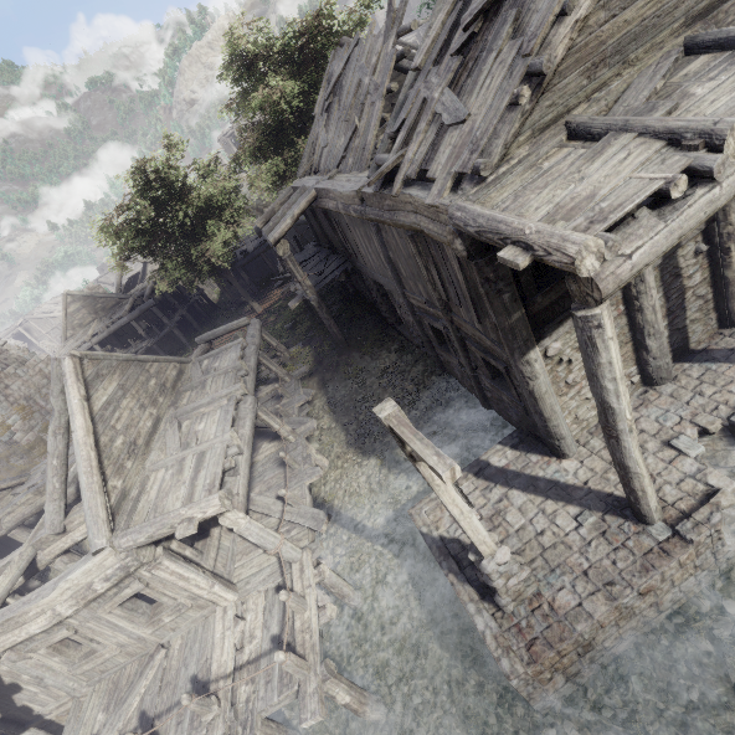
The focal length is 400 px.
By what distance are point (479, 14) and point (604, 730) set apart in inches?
480

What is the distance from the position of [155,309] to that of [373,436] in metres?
25.0

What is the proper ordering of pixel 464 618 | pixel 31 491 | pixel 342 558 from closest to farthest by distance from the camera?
pixel 464 618 < pixel 342 558 < pixel 31 491

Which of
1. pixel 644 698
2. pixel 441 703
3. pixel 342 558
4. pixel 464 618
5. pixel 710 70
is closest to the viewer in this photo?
pixel 710 70

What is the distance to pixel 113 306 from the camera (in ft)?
109

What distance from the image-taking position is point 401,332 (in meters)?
15.3

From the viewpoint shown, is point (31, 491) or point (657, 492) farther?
point (31, 491)

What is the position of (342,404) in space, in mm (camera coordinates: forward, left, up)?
(15656, 1028, -1456)

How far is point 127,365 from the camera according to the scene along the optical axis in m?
12.0

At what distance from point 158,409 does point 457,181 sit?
11.0m

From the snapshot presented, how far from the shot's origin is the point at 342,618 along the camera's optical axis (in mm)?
10143

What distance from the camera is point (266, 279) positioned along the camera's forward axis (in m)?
34.2

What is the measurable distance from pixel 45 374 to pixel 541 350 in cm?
2932

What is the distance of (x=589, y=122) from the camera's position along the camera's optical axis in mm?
6026

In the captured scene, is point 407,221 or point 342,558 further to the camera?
point 342,558

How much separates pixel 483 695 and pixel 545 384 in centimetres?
612

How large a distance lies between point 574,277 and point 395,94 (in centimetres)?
1711

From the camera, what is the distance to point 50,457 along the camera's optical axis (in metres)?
10.2

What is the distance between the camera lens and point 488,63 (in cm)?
641

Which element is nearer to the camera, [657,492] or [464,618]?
[657,492]

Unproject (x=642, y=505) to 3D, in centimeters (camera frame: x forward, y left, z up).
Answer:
(669, -456, -231)

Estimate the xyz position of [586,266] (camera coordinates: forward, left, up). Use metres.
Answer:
(4.65, -2.51, 1.16)

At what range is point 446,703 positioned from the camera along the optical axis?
783 cm
